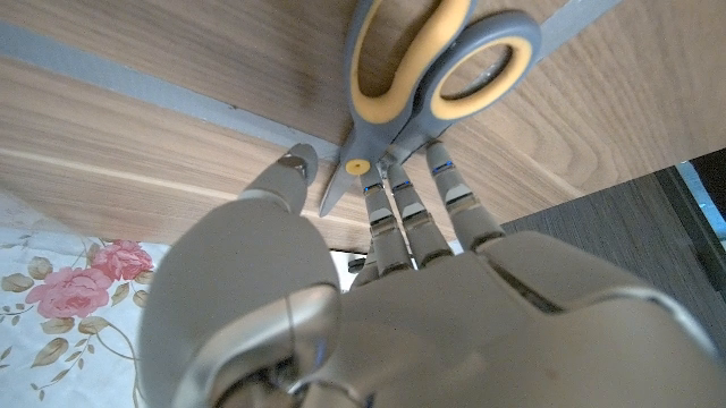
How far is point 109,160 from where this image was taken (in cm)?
17.3

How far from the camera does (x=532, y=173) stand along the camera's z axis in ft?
0.711

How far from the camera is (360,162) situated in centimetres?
15.5

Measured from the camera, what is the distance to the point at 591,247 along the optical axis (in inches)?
43.10

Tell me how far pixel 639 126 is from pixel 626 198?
1.259 metres

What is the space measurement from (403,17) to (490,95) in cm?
5.7

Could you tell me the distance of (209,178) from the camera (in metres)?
0.200

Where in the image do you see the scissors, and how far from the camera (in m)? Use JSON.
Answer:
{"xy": [425, 79], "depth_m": 0.117}

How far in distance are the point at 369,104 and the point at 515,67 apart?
0.068 metres

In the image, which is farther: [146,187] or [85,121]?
[146,187]

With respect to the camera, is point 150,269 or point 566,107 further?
point 150,269

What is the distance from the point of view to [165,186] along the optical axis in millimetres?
207

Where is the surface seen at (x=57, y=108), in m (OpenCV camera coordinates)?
(-0.159, -0.050, 0.134)

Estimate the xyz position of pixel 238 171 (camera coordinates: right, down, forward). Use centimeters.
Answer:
(-9.1, -2.8, 19.3)

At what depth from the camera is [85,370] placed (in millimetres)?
265

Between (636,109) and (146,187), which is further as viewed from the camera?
(146,187)

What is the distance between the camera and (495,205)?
27.1cm

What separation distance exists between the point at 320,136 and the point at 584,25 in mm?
136
